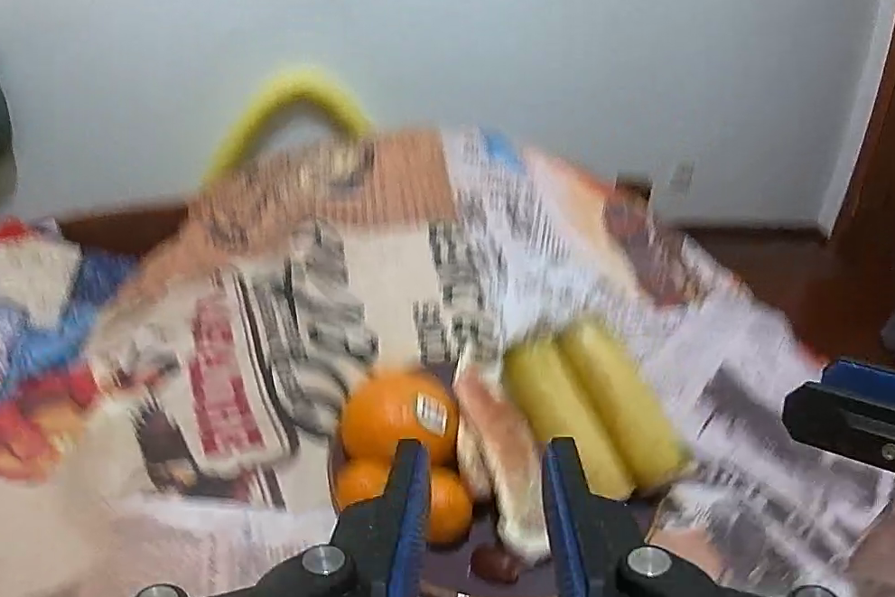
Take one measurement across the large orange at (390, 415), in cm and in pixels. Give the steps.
True span: about 6.2 cm
Opposite edges: (342, 412), (457, 420)
Span in the image = sqrt((457 - 342)^2 + (420 - 412)^2) = 115 px
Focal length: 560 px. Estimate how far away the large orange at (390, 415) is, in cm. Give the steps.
Distance from the camera = focal length * true span / span in the image = 560 * 6.2 / 115 = 30.2 cm
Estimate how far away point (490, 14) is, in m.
1.346
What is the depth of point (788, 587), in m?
0.258
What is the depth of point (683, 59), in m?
1.570
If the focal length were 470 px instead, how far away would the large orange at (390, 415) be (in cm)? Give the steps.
Distance from the camera = focal length * true span / span in the image = 470 * 6.2 / 115 = 25.3 cm
